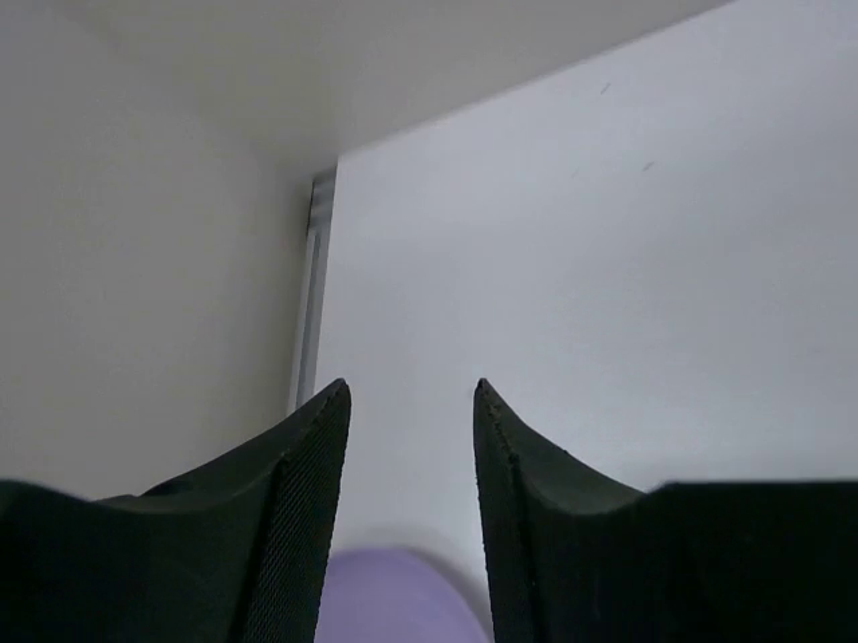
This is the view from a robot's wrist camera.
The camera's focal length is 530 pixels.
(1) Is the lavender plate at <396, 595> positioned to the left or right of the gripper in this frame? Tell me briefly.
Solution: The lateral correction needed for the lavender plate at <396, 595> is to the left.
